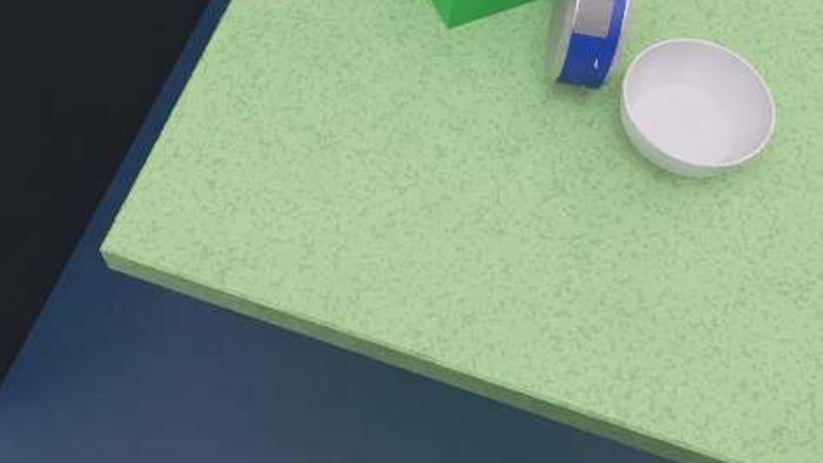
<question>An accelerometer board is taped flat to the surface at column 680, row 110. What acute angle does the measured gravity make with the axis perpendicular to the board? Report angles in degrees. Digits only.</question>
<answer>0</answer>
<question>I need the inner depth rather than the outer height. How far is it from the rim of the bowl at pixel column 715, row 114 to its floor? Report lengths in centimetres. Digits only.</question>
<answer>2.9</answer>
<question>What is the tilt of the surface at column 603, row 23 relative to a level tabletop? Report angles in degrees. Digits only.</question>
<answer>45</answer>
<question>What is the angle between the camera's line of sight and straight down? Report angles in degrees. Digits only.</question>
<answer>25</answer>
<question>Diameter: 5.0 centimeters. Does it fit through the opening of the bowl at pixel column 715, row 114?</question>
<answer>Yes.</answer>
